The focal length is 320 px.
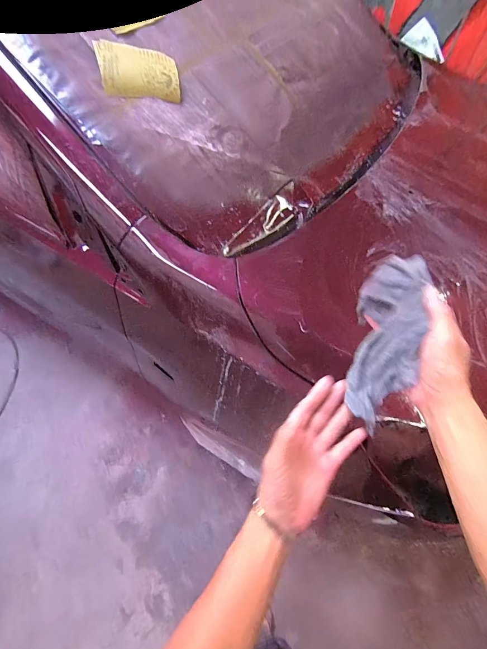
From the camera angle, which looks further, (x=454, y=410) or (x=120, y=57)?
(x=120, y=57)

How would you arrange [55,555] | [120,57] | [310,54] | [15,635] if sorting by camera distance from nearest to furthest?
1. [120,57]
2. [310,54]
3. [15,635]
4. [55,555]

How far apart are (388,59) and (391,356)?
113.1cm

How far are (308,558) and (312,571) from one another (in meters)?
0.04

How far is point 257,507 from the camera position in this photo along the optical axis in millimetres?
364

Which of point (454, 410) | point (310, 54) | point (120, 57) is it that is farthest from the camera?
point (310, 54)

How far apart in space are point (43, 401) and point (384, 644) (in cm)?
156.7

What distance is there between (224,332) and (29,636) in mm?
1203

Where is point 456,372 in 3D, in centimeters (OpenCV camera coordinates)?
(23.3, 5.3, 34.5)

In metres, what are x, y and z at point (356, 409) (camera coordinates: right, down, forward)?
(0.146, 0.110, 0.410)

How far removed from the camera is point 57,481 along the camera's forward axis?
126.7 cm

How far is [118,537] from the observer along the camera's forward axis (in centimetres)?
117.8

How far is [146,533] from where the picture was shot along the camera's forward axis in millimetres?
1186

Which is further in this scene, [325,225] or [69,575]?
[69,575]

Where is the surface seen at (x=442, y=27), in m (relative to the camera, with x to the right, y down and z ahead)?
(1.107, -1.658, 1.758)

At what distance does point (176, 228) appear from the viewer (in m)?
0.60

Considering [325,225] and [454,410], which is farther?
[325,225]

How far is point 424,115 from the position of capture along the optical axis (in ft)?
2.90

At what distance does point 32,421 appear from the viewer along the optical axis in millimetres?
1356

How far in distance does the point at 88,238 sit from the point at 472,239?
0.84 m

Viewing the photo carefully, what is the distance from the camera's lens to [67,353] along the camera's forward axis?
4.912ft

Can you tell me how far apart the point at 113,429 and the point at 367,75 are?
5.191 feet

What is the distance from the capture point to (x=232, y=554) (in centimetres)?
34.6
